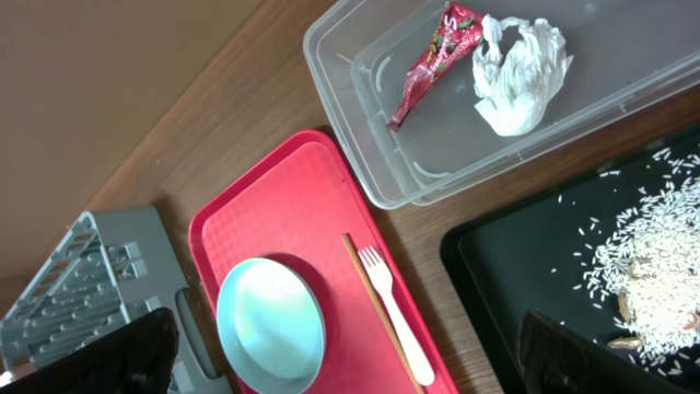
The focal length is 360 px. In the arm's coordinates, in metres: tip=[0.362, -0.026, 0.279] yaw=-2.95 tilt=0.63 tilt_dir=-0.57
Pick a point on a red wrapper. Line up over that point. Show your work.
Red wrapper: at (455, 39)
Spot straight below the gripper: (485, 230)
Offset right in the picture ≈ -0.027 m
Offset up in the picture ≈ 0.187 m
Picture right, in the arm's axes = (cos(yaw), sin(yaw)) = (cos(-2.95), sin(-2.95)) = (-0.982, -0.190)
Picture up, in the arm's axes = (-sin(yaw), cos(yaw)) = (0.190, -0.982)
Move = offset right × picture right + offset up × picture up = -0.027 × (-0.982, -0.190) + 0.187 × (0.190, -0.982) = (0.062, -0.179) m
New position = tip + move = (0.362, -0.026) + (0.062, -0.179) = (0.424, -0.205) m
Distance to move = √(0.062² + (-0.179)²) = 0.189 m
Already lined up (within 0.02 m)? 0.189 ≥ 0.02, so no
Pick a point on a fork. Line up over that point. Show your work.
Fork: at (373, 262)
Spot straight below the gripper: (485, 230)
Offset right in the picture ≈ -0.119 m
Offset up in the picture ≈ -0.043 m
Picture right, in the arm's axes = (cos(yaw), sin(yaw)) = (cos(-2.95), sin(-2.95)) = (-0.982, -0.190)
Picture up, in the arm's axes = (-sin(yaw), cos(yaw)) = (0.190, -0.982)
Move = offset right × picture right + offset up × picture up = -0.119 × (-0.982, -0.190) + (-0.043) × (0.190, -0.982) = (0.109, 0.065) m
New position = tip + move = (0.362, -0.026) + (0.109, 0.065) = (0.471, 0.039) m
Distance to move = √(0.109² + 0.065²) = 0.127 m
Already lined up (within 0.02 m)? 0.127 ≥ 0.02, so no
